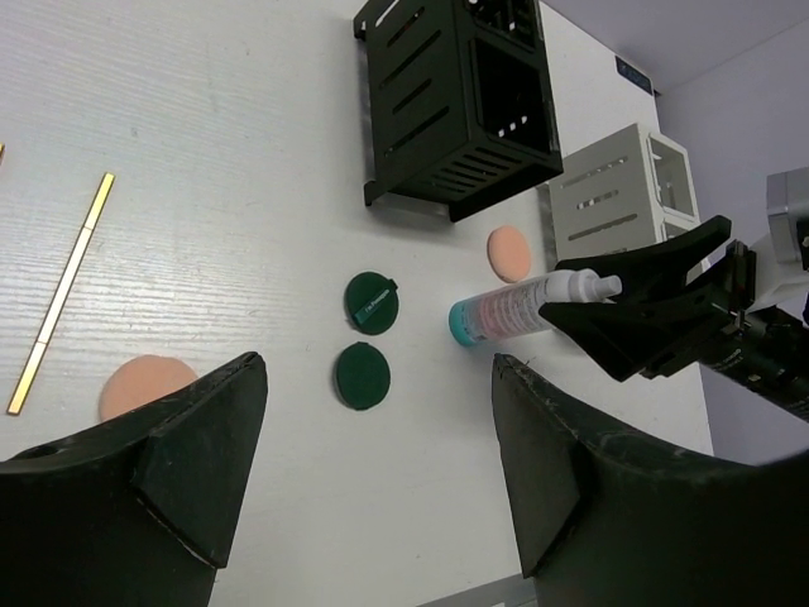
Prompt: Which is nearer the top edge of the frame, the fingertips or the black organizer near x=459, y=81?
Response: the black organizer near x=459, y=81

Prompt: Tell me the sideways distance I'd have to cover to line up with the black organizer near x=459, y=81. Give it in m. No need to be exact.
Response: 0.05 m to the right

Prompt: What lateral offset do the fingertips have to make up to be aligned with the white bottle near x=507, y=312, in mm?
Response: 97 mm to the right

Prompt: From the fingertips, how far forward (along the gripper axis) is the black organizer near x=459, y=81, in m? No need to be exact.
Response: around 0.26 m

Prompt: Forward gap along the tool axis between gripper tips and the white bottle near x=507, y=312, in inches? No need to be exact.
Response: around 7 in

